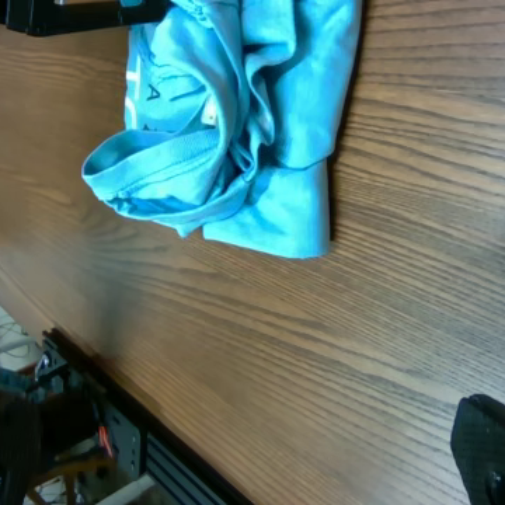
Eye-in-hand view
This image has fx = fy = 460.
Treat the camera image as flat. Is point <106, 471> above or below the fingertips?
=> below
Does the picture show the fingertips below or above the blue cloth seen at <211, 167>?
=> below
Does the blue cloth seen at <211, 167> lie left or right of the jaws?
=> left
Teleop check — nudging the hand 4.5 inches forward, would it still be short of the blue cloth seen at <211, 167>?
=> yes
